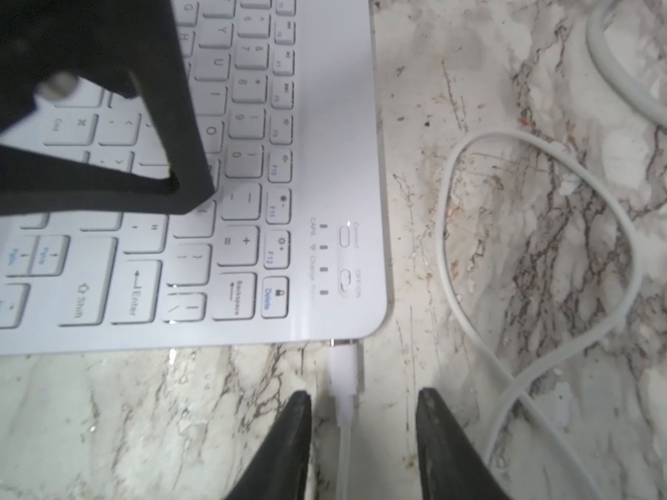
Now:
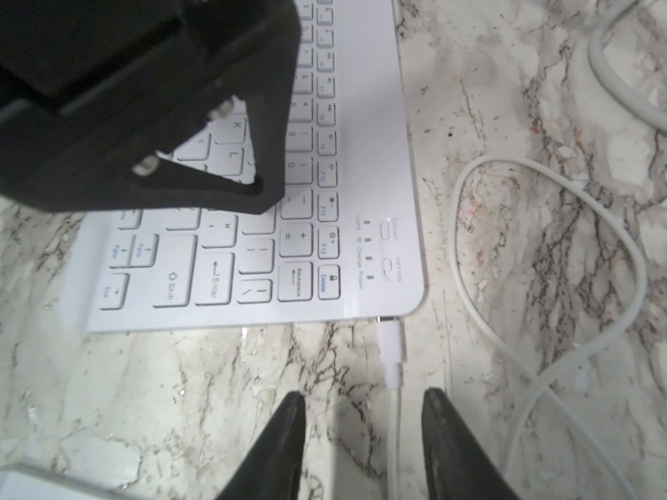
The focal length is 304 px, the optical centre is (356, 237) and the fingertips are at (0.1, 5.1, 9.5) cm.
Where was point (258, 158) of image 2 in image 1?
[167, 149]
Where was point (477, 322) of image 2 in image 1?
[448, 344]
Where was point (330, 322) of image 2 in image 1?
[275, 344]
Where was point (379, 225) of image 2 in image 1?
[337, 230]
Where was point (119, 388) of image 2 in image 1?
[13, 424]
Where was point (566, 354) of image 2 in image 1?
[546, 382]
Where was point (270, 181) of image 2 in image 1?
[186, 177]
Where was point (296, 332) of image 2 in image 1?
[235, 356]
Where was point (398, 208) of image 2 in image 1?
[361, 210]
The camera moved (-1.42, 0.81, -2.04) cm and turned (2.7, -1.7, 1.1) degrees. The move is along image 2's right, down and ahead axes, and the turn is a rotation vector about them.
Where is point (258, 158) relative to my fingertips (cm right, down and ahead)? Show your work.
Match in image 1: (167, 149)
Lens distortion: small
With the camera's turn undone = (167, 149) rotated by (-2.7, 1.7, -1.1) degrees = (180, 169)
Shift in x = 180 - 258 = -78 px
Pixels from centre = 180 - 356 = -176 px
Depth = (focal length * move right - pixels from centre * move ahead) / shift = (304 * (-1.42) - (-176) * (-2.04)) / (-78) = (-431.68 - 359.04) / (-78) = -790.72 / (-78) = 10.1 cm
Right of the camera ~ -3.2 cm
Down from the camera ~ -2.4 cm
Offset = (right, down, depth) - fingertips = (-3.2, -2.4, 10.1) - (0.1, 5.1, 9.5) = (-3.3, -7.5, 0.6) cm
Would the fingertips close on that exact spot? no
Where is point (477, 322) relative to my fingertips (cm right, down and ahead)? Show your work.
Match in image 1: (448, 344)
Lens distortion: small
With the camera's turn undone = (448, 344) rotated by (-2.7, 1.7, -1.1) degrees = (462, 360)
Shift in y = 360 - 322 = 38 px
Pixels from centre = 360 - 237 = 123 px
Depth = (focal length * move down - pixels from centre * move ahead) / shift = (304 * 0.81 - 123 * (-2.04)) / 38 = (246.24 - (-250.92)) / 38 = 497.16 / 38 = 13.1 cm
Right of the camera ~ 5.2 cm
Down from the camera ~ 3.4 cm
Offset = (right, down, depth) - fingertips = (5.2, 3.4, 13.1) - (0.1, 5.1, 9.5) = (5.1, -1.7, 3.6) cm
Would the fingertips close on that exact spot? no
